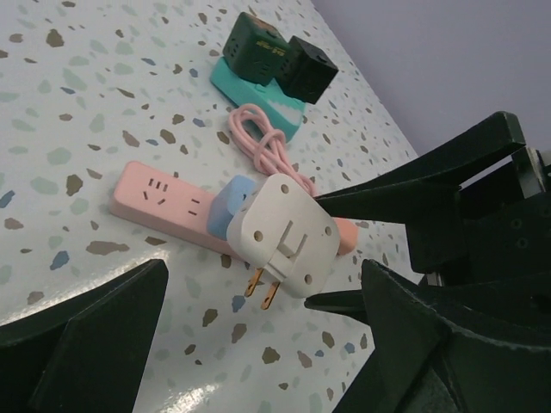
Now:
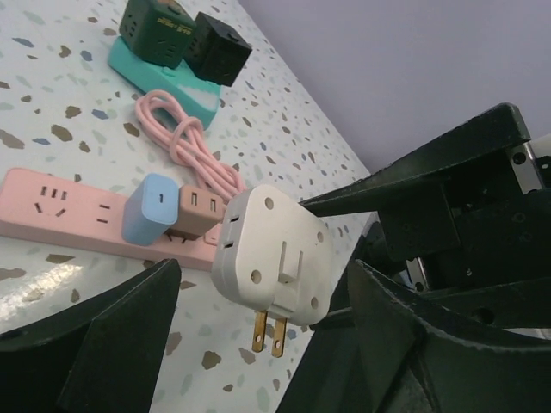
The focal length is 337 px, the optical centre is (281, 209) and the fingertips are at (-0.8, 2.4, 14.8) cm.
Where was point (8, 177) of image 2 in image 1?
[126, 168]
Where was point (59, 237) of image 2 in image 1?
[158, 222]
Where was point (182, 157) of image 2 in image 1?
[264, 164]
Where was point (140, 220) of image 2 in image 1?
[223, 216]
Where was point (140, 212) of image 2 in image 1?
[225, 209]
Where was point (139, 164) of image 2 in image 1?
[226, 168]
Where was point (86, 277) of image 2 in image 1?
[174, 260]
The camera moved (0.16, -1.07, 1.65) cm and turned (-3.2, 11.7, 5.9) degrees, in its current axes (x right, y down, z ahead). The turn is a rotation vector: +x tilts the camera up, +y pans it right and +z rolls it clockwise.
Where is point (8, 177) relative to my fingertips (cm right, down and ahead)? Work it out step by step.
Same point in image 1: (126, 168)
Lens distortion: small, but the parallax is too slight for a reliable depth
Depth ≈ 22.6 cm
Right of the camera ≈ -18.6 cm
Down from the camera ≈ -2.2 cm
Offset = (right, down, depth) - fingertips = (-18.6, -2.2, 22.6) - (-0.8, 2.4, 14.8) = (-17.8, -4.6, 7.8) cm
Would closing now pinch that exact spot? no
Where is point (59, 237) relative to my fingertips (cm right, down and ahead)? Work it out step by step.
Same point in image 1: (158, 222)
Lens distortion: small
With the camera's turn undone = (158, 222) rotated by (3.2, -11.7, -5.9) degrees = (74, 221)
Parallax in y = 221 - 237 = -16 px
Pixels from centre = 221 - 209 = 12 px
Depth = (focal length * move down - pixels from centre * move ahead) / parallax = (337 * (-1.07) - 12 * 1.65) / (-16) = (-360.59 - 19.8) / (-16) = -380.39 / (-16) = 23.8 cm
Right of the camera ≈ -15.9 cm
Down from the camera ≈ 2.0 cm
Offset = (right, down, depth) - fingertips = (-15.9, 2.0, 23.8) - (-0.8, 2.4, 14.8) = (-15.1, -0.4, 9.0) cm
Would closing now pinch that exact spot? no
